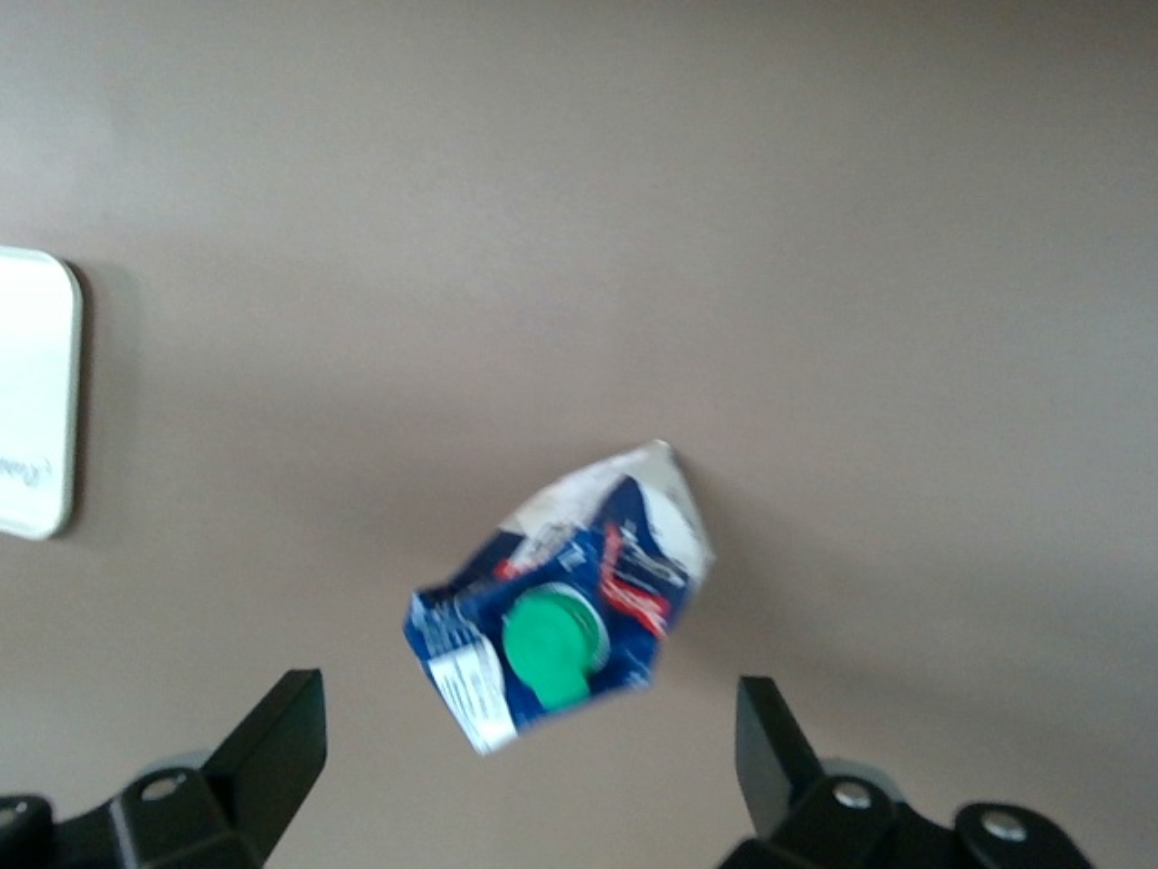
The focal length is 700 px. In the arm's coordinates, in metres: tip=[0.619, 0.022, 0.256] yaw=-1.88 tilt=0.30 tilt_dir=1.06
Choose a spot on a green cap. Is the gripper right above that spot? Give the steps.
Green cap: pixel (552, 632)
Where the gripper would land: (620, 593)
Error right in the image ≈ -0.017 m
Error up in the image ≈ -0.007 m
Image right, in the arm's axes = (cos(yaw), sin(yaw)) = (cos(-1.88), sin(-1.88)) = (-0.304, -0.953)
Image up, in the arm's axes = (-sin(yaw), cos(yaw)) = (0.953, -0.304)
Move = error right · image right + error up · image up = -0.017 · (-0.304, -0.953) + (-0.007) · (0.953, -0.304) = (-0.002, 0.018) m
New position = tip + move = (0.619, 0.022) + (-0.002, 0.018) = (0.617, 0.040) m
Distance to move = √((-0.002)² + 0.018²) = 0.018 m
Lined up (within 0.02 m)? 0.018 < 0.02, so yes
